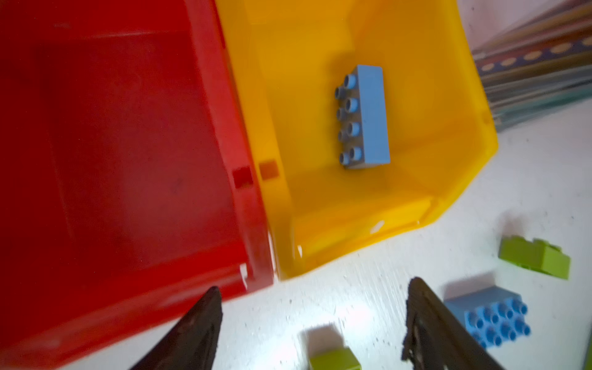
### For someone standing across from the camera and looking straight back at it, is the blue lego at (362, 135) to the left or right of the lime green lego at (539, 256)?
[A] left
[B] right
[B] right

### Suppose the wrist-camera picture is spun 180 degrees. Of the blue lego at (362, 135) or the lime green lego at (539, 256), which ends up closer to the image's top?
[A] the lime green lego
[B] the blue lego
[A] the lime green lego

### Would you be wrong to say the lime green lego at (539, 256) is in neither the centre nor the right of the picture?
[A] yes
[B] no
[A] yes

